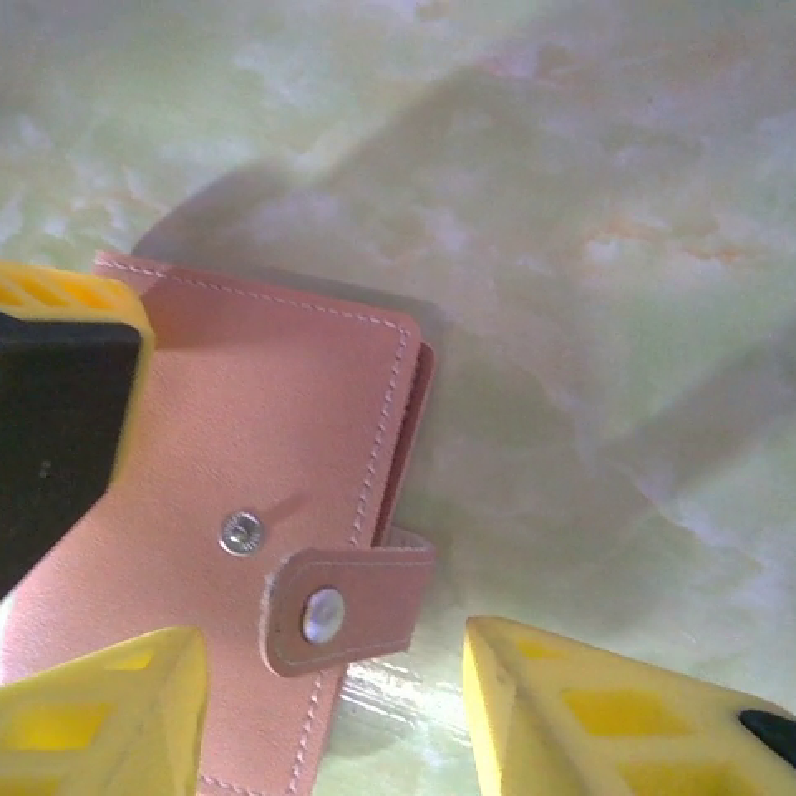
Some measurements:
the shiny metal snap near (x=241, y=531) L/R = left
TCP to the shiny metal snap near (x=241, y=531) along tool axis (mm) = 43
